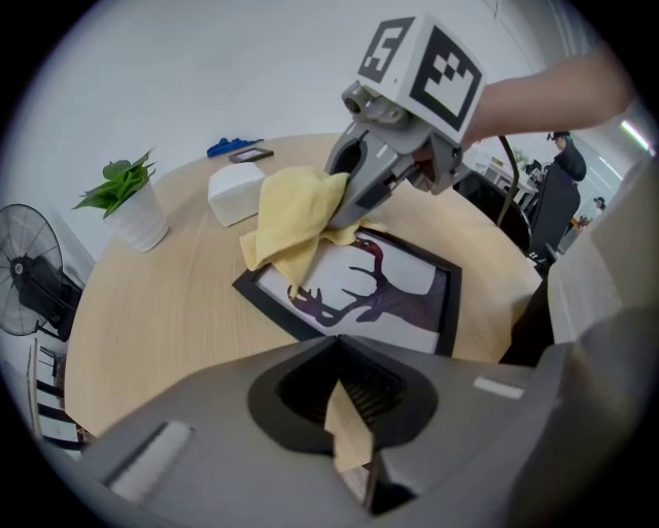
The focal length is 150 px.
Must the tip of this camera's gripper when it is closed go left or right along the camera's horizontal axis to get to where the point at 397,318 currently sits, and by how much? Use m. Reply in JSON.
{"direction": "right", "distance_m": 0.050}

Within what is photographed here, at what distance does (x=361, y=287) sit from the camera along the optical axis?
0.468 ft

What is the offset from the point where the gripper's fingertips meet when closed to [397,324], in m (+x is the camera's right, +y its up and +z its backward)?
(0.049, 0.002, -0.011)

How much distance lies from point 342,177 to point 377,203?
4.0 centimetres

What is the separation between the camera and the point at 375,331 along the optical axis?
118mm

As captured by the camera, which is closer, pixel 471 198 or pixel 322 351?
pixel 322 351

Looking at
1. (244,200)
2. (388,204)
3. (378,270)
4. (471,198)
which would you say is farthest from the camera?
(471,198)

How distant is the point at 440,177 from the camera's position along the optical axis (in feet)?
0.349

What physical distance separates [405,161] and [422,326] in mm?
137

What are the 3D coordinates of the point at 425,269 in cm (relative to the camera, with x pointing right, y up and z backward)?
(10.4, -0.6, -15.6)

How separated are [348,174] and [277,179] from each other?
0.065 metres

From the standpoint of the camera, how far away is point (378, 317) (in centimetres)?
12.5

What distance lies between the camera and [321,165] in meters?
0.351

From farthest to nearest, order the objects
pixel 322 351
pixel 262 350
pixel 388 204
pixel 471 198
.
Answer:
pixel 471 198, pixel 388 204, pixel 262 350, pixel 322 351

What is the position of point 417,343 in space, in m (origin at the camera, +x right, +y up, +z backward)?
(0.071, -0.066, -0.110)

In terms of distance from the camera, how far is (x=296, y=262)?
0.138 meters

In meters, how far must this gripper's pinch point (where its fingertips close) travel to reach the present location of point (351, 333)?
0.011

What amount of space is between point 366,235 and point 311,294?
0.098 meters

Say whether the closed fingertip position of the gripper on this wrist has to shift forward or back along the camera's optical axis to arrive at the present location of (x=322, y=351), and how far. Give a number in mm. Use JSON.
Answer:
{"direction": "back", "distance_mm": 21}

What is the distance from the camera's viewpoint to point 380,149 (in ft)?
0.347

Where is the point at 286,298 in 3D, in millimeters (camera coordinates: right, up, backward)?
(-40, -31, -134)

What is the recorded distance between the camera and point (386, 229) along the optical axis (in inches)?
8.06

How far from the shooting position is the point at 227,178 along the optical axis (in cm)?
18.8

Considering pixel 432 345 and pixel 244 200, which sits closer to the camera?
pixel 432 345

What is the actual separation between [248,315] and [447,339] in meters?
0.179

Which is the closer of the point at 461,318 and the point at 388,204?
the point at 461,318

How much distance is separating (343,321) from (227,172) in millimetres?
273
